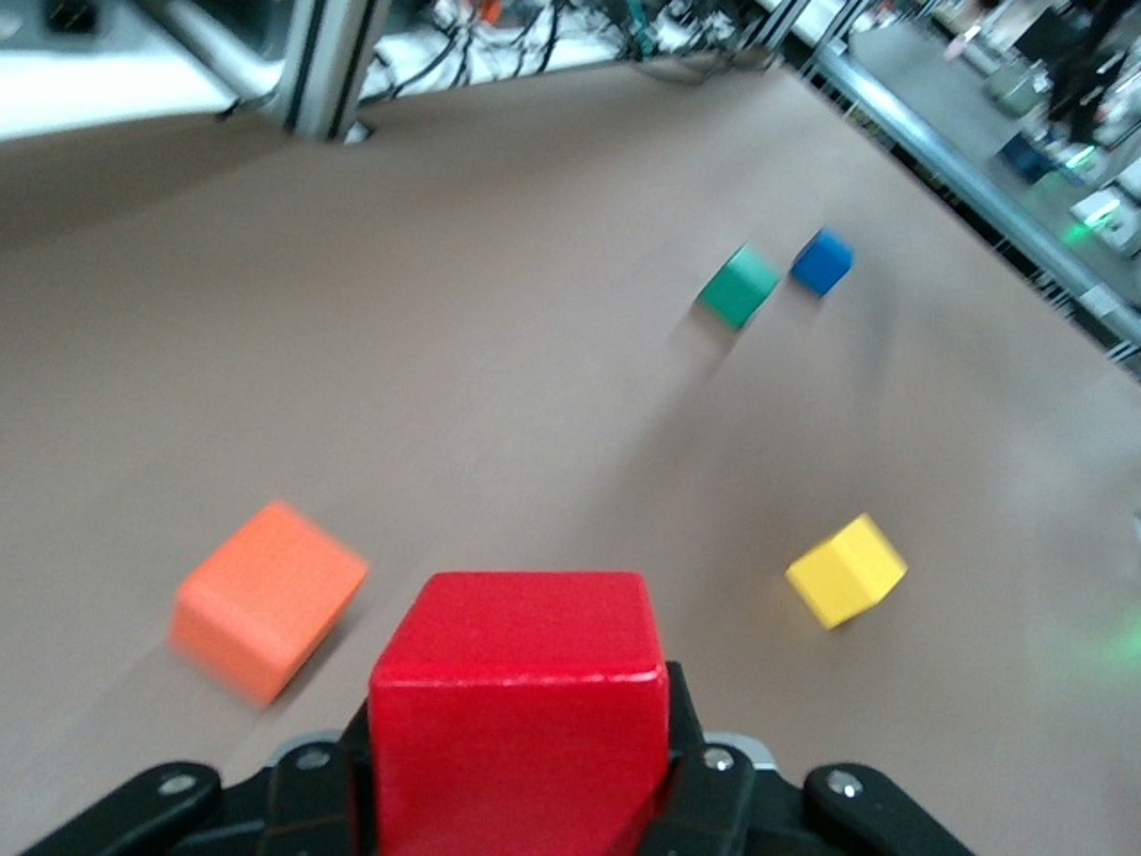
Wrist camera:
- Ignore everything else; how wide is the yellow cube @ (849,571)? Round it.
- 0.05 m
- Ignore everything else; how wide is the blue cube @ (826,259)? Round it.
- 0.05 m
- Please, the length of the yellow cube @ (849,571)? Round it.
- 0.07 m
- The yellow cube @ (849,571) to the blue cube @ (826,259), how far? Round it.
- 0.43 m
